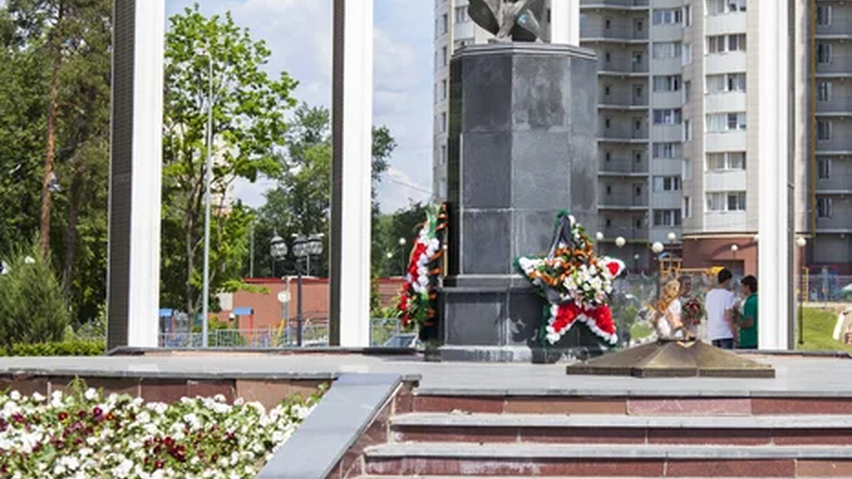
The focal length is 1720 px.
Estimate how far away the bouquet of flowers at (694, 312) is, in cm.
1559.4
